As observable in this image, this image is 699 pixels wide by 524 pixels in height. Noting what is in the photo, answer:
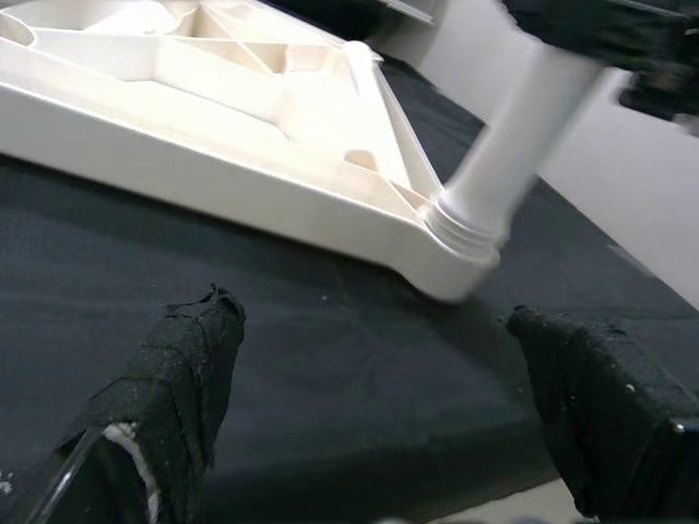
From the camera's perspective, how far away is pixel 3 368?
0.15 meters

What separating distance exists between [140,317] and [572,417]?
164 mm

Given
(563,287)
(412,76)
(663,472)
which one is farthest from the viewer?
(412,76)

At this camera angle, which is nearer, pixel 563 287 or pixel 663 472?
pixel 663 472

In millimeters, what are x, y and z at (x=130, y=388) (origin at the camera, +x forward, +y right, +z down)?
(63, -32, 18)

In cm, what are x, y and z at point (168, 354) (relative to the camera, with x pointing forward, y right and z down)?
(7.1, -2.9, 1.5)

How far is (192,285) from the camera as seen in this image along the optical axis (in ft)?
0.68

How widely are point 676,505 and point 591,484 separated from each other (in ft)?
0.05

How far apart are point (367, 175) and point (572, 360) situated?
0.714ft

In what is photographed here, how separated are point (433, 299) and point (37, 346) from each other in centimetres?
21.2

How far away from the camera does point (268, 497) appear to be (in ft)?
0.53

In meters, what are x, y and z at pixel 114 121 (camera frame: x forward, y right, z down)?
(0.210, -0.114, -0.067)

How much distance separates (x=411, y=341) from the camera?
0.826 feet

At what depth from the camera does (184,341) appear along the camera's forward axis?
74 millimetres

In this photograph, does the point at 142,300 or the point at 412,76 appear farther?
the point at 412,76

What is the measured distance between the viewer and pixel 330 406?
0.20m

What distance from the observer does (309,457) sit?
0.18 meters

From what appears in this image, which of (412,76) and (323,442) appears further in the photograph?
(412,76)

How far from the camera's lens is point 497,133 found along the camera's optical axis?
9.92 inches

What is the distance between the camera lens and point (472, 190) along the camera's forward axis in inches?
10.32

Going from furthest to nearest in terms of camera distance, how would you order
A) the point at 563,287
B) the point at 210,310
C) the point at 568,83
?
the point at 563,287 → the point at 568,83 → the point at 210,310

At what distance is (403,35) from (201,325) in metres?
0.97
